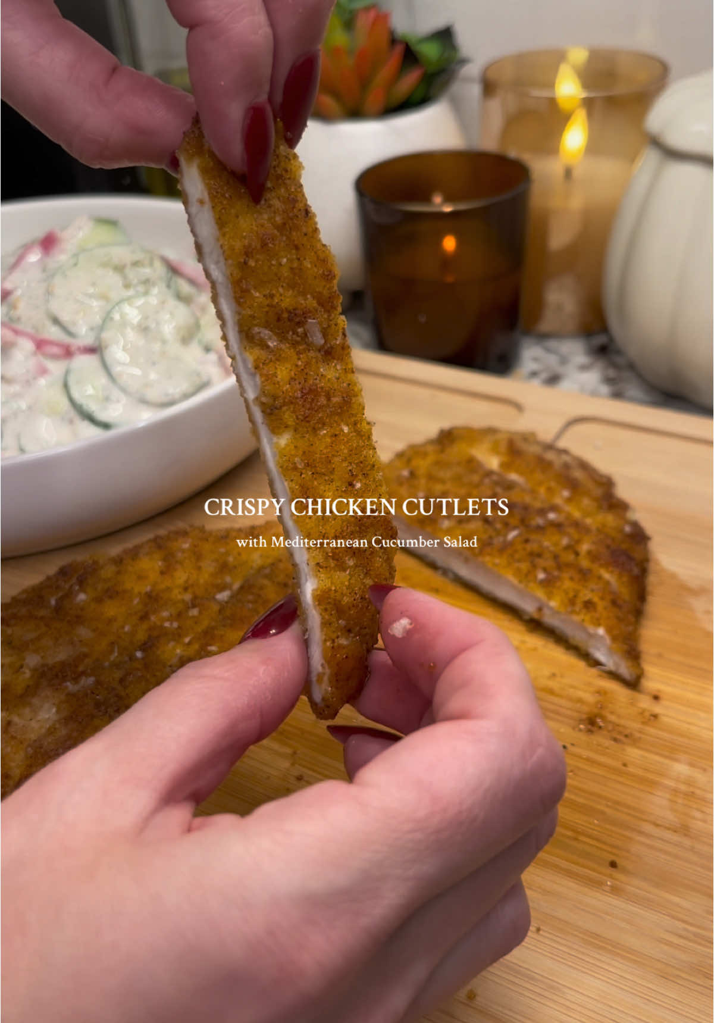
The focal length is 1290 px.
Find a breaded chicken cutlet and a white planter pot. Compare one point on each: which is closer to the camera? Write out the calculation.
Breaded chicken cutlet: at (298, 399), depth ~ 30.1 cm
White planter pot: at (355, 156), depth ~ 48.2 cm
Compare the depths: 30.1 < 48.2
Answer: breaded chicken cutlet
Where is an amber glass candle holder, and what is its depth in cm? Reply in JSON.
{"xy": [570, 166], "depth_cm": 47.7}
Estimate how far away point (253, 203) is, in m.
0.295
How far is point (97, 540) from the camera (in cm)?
41.2
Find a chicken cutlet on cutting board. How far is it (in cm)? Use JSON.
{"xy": [535, 537], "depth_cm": 38.6}
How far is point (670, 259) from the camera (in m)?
0.432
